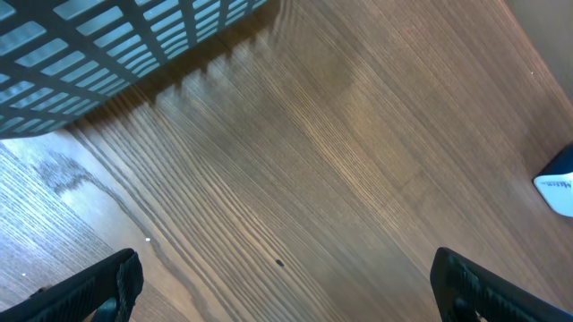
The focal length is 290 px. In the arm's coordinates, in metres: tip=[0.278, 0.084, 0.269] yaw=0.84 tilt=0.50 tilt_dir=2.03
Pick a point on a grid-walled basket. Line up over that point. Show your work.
Grid-walled basket: pixel (82, 46)
Going straight down, the gripper lands at: (241, 188)
Gap right in the image: about -0.109 m
Gap up in the image: about 0.105 m
Image right, in the arm's axes = (cos(yaw), sin(yaw)) = (cos(0.84), sin(0.84)) = (0.667, 0.745)
Image up, in the arm's axes = (-sin(yaw), cos(yaw)) = (-0.745, 0.667)
Move = gap right * image right + gap up * image up = -0.109 * (0.667, 0.745) + 0.105 * (-0.745, 0.667) = (-0.151, -0.011) m
Target = tip + move = (0.278, 0.084) + (-0.151, -0.011) = (0.127, 0.073) m
Distance to move = sqrt((-0.151)^2 + (-0.011)^2) = 0.151 m
Lined up to begin with (within 0.02 m)? 0.151 >= 0.02, so no
